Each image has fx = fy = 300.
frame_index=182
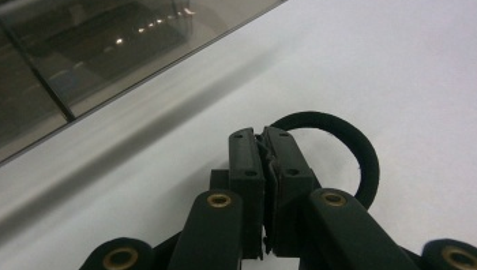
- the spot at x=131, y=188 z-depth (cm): 13
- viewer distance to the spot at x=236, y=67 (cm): 17
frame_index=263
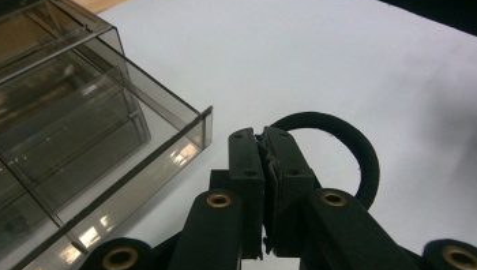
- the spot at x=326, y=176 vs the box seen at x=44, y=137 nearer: box seen at x=44, y=137
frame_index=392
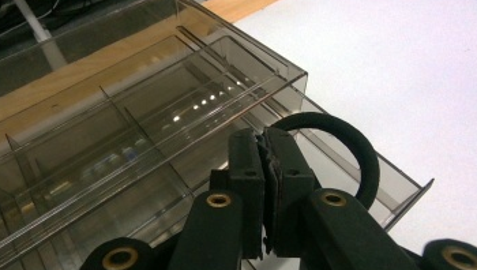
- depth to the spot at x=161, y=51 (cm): 24
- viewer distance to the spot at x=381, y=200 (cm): 14
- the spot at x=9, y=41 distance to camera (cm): 150
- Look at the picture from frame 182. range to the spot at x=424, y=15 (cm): 20
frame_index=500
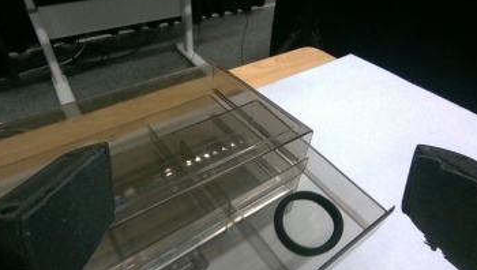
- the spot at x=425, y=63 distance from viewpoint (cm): 95
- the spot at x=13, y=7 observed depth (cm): 152
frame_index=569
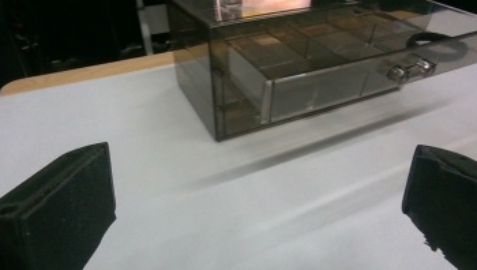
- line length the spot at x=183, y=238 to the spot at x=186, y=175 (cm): 6
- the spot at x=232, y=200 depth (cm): 22
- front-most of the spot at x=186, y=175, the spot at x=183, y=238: spot at x=183, y=238
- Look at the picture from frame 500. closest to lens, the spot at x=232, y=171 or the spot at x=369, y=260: spot at x=232, y=171
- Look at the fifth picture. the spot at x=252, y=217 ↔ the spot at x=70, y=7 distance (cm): 166
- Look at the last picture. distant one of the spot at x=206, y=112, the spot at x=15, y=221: spot at x=206, y=112
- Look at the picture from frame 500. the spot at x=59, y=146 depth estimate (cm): 24
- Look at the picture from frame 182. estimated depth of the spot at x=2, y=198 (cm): 12
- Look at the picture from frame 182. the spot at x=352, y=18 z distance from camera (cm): 20
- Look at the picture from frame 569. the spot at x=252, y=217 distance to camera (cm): 21
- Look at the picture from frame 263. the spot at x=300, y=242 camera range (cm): 8
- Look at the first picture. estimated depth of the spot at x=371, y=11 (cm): 20
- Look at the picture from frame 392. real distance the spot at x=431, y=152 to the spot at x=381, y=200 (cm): 13
